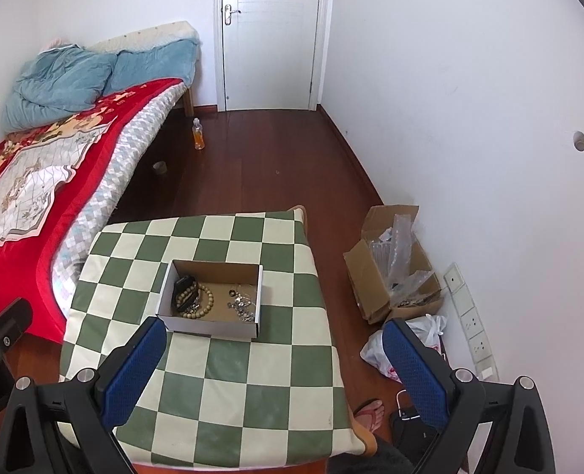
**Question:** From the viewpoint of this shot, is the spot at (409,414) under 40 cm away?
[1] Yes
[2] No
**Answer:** 2

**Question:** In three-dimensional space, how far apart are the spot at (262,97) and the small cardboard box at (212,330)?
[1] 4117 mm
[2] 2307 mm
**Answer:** 2

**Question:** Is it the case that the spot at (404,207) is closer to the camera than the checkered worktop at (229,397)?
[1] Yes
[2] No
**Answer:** 2

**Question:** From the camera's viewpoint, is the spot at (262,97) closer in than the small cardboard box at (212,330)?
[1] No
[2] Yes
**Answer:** 1

